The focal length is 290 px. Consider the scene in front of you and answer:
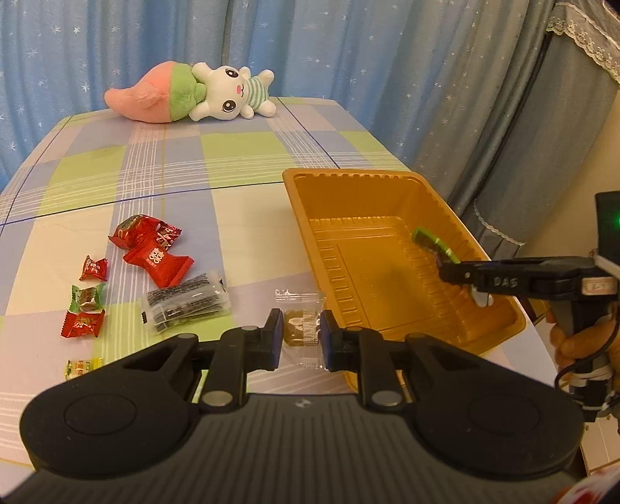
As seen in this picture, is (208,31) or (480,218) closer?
(208,31)

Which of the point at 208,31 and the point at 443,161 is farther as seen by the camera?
the point at 443,161

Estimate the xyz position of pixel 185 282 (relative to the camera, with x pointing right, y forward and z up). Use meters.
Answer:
(-0.116, 0.270, -0.036)

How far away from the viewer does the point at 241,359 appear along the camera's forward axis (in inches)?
3.12

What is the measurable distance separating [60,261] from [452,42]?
127.2cm

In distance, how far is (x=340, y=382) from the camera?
0.244 meters

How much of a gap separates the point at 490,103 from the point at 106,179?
4.513ft

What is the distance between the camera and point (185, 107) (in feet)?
1.630

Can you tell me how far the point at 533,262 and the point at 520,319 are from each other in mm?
64

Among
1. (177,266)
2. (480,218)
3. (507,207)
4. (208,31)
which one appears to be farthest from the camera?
(480,218)

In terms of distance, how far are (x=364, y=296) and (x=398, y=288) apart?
0.158 ft

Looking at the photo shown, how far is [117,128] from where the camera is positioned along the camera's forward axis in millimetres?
498

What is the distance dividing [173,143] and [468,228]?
1358 mm

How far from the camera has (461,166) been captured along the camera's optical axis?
1.198 metres

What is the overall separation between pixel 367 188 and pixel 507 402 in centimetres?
35.8

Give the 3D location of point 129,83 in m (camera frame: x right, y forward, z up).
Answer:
(-0.485, 0.609, 0.455)

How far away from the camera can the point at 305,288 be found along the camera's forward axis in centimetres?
31.2

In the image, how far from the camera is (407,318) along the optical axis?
30.2 centimetres

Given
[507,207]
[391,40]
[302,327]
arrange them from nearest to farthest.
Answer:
[302,327], [391,40], [507,207]

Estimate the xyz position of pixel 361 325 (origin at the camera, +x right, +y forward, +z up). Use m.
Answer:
(0.061, 0.289, -0.082)

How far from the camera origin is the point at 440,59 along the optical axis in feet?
2.672

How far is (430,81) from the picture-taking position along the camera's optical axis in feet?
2.890

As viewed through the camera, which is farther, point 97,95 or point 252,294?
point 97,95
